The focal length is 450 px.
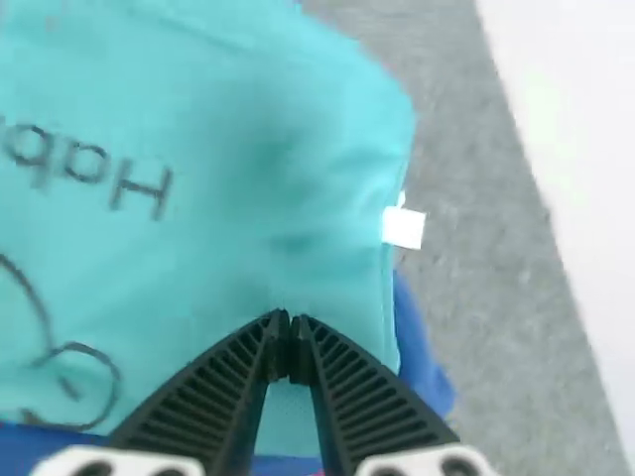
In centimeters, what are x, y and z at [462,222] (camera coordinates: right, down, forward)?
(9.8, -1.1, 31.9)

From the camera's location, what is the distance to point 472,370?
28.7 centimetres

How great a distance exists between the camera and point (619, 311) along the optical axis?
36.5cm

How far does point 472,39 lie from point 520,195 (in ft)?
0.48

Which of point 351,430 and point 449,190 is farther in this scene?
point 449,190

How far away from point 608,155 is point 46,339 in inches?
17.05

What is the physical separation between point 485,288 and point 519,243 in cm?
5.5

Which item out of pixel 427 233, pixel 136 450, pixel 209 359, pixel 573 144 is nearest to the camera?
pixel 136 450

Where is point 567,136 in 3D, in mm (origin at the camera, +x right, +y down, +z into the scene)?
(216, -91, 402)

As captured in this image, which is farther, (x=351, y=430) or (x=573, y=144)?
(x=573, y=144)

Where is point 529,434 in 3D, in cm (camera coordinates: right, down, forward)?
(13.4, 12.9, 29.5)

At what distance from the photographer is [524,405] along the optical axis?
299mm

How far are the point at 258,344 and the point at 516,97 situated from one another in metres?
0.38

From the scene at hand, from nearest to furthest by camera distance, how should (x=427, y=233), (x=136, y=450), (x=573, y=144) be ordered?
(x=136, y=450), (x=427, y=233), (x=573, y=144)

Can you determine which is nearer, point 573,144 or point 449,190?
point 449,190

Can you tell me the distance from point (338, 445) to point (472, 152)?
30.4 cm

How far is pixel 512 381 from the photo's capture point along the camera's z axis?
0.30 meters

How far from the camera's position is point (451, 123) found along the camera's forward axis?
34.6 cm

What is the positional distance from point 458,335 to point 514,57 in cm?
27.7

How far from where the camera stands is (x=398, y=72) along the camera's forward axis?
13.23 inches

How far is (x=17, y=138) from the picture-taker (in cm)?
14.2

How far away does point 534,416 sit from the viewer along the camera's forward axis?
300mm

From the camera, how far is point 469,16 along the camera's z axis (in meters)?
0.40
